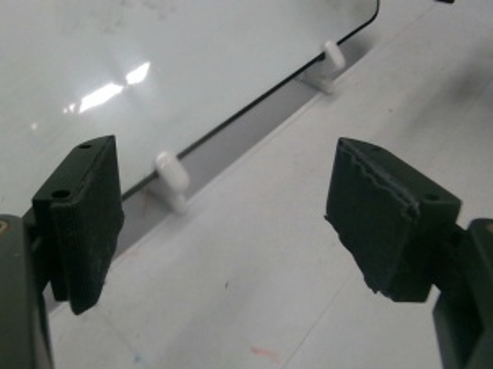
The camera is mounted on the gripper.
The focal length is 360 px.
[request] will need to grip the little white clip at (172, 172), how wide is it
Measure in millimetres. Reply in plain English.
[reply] Around 14 mm across.
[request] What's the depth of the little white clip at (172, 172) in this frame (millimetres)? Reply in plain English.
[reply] 185 mm, roughly.
